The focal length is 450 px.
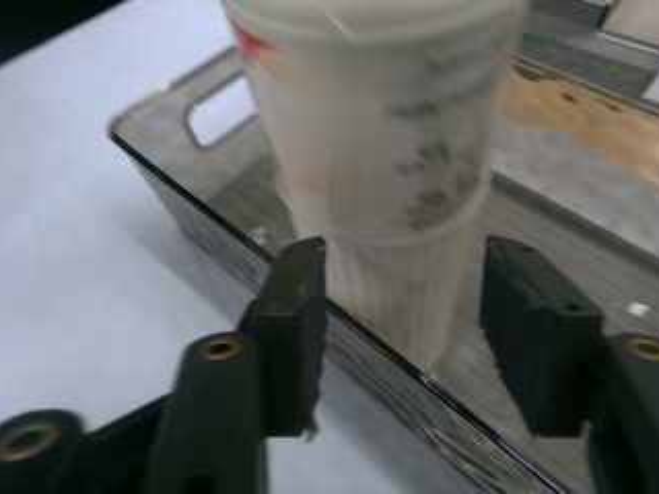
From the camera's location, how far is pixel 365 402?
19.8 cm

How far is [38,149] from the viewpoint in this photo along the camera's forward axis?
32.6 cm

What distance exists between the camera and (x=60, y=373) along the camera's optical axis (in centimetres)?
22.8

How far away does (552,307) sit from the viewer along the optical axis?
0.069m

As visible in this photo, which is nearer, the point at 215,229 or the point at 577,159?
the point at 215,229

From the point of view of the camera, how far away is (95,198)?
11.49 inches

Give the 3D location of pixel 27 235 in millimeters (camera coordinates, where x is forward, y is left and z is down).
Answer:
(281, 179, -7)

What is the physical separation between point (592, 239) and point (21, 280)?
313mm

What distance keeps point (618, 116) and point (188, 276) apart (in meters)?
0.224

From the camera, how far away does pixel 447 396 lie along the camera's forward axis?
12.1 centimetres

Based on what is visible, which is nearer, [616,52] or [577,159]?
[577,159]

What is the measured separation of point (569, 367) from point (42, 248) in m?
0.291

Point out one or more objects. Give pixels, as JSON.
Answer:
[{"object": "cream pump bottle", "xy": [384, 155]}, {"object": "clear tray", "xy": [188, 221]}]

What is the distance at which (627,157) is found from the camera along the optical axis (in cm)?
19.4

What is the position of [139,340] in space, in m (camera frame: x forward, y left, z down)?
(0.232, 0.095, 0.047)

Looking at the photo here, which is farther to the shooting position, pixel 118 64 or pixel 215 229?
pixel 118 64

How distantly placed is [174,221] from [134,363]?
0.284ft

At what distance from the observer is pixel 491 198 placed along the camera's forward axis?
250 mm
